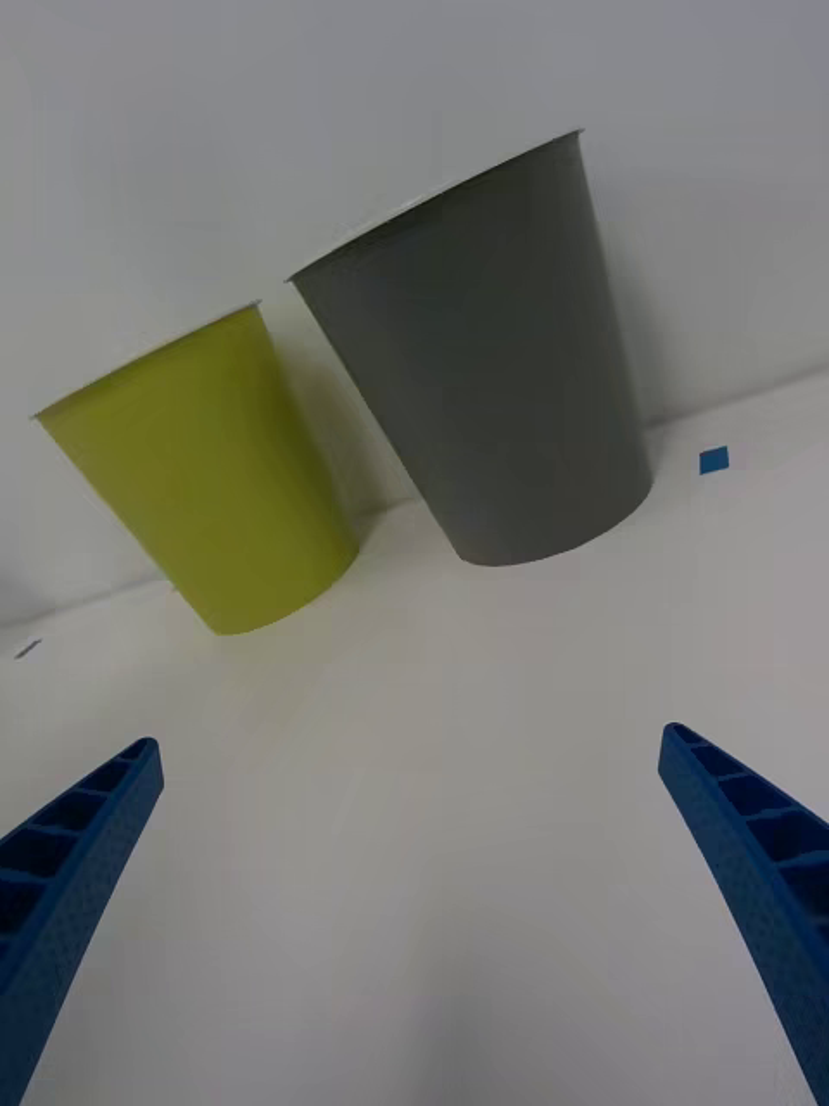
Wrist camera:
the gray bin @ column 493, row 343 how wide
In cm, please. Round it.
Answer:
Close to 17 cm.
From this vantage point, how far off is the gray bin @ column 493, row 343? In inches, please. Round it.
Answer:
That's 15 in.
